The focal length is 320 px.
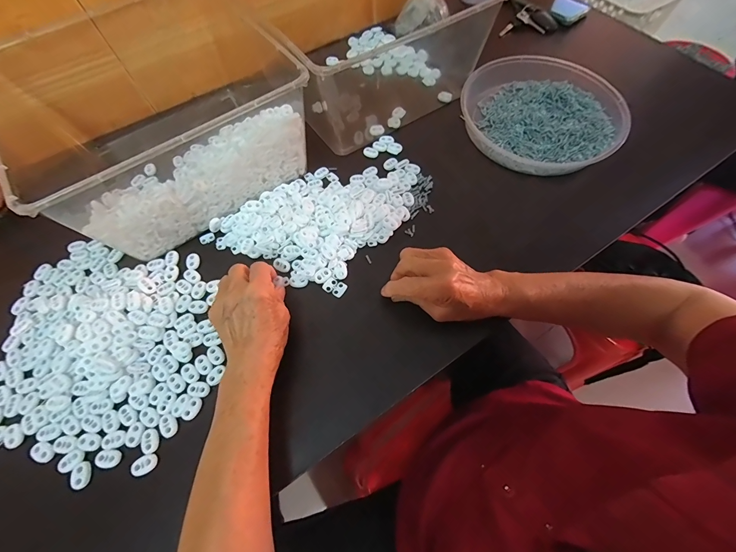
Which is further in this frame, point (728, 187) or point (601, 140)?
point (728, 187)

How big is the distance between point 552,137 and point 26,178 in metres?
0.748

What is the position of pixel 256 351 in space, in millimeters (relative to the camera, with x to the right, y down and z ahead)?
(-101, 68, 289)

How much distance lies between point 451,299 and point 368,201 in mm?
183

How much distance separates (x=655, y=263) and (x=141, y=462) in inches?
37.59

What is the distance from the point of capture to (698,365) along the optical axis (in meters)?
0.268

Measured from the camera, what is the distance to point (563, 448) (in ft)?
0.879

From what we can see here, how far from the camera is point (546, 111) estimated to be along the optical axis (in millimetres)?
500

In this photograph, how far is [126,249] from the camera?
37.1cm

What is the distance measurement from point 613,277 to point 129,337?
53.1cm

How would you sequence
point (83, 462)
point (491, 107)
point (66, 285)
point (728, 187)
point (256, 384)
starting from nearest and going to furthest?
point (256, 384) → point (83, 462) → point (66, 285) → point (491, 107) → point (728, 187)

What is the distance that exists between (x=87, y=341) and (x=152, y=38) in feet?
1.446

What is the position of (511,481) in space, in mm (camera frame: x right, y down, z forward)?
(124, 178, 275)

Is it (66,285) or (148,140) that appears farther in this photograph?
(148,140)

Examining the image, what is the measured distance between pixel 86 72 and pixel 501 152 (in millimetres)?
600

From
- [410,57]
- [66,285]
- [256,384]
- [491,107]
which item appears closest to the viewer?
[256,384]

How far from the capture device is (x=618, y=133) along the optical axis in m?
0.452

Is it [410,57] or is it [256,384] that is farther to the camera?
[410,57]

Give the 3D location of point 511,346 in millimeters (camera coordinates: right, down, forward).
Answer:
(245, 120, 544)

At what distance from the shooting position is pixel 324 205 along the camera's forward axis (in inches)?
16.52

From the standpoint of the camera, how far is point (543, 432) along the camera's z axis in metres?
0.297

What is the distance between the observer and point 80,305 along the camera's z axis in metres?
0.370

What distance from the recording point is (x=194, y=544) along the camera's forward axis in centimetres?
21.5
